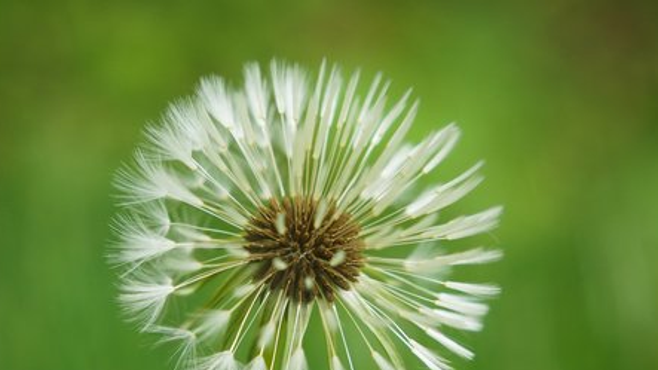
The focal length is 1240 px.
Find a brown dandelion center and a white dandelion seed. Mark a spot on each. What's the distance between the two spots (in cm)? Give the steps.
Brown dandelion center: at (305, 248), depth ~ 12.7 cm
White dandelion seed: at (300, 239), depth ~ 12.7 cm
Offset in the image plane ~ 0.1 cm
Depth offset = 12.7 - 12.7 = 0.0 cm
Straight-line distance = sqrt(offset in the image plane**2 + depth offset**2) = sqrt(0.1**2 + 0.0**2) = 0.1 cm
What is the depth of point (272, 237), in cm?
12.7
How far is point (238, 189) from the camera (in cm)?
13.3
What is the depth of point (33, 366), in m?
0.171
